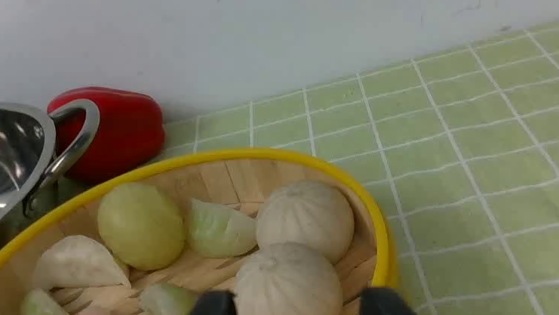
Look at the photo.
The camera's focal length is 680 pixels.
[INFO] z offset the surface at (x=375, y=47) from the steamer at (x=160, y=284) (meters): 0.219
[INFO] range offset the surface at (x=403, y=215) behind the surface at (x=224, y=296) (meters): 0.302
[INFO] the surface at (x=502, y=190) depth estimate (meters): 0.409
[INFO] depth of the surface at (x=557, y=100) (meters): 0.474
